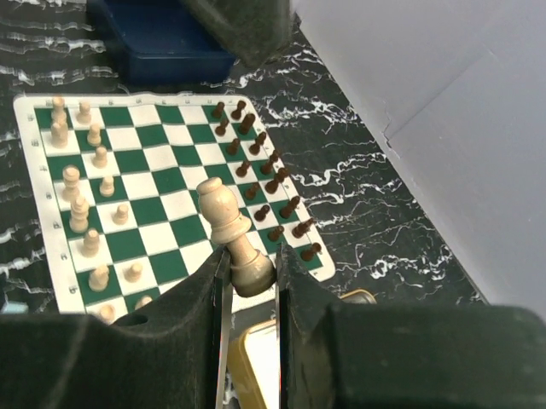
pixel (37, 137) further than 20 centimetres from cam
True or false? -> true
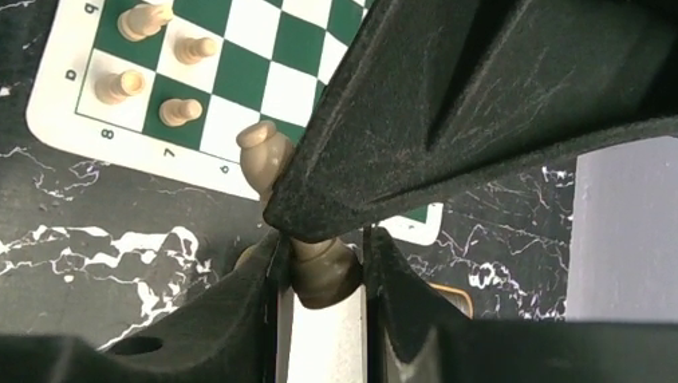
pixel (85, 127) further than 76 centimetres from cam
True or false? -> false
